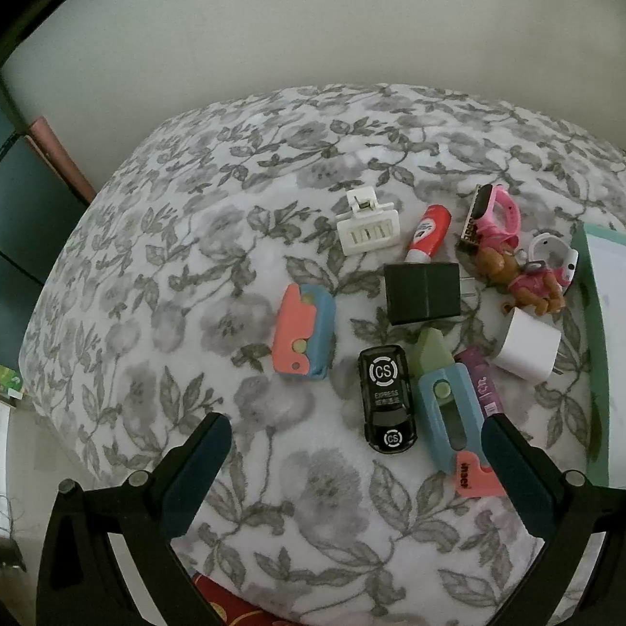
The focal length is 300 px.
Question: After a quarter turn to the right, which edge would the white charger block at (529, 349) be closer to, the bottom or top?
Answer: Bottom

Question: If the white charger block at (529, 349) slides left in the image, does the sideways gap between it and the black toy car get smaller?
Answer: Yes

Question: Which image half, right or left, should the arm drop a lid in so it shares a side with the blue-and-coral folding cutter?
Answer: Right

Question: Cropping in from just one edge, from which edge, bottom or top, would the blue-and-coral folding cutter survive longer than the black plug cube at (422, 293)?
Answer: Top

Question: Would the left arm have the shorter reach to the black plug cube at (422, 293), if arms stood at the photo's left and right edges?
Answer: No

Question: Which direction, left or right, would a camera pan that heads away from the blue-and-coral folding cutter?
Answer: Left

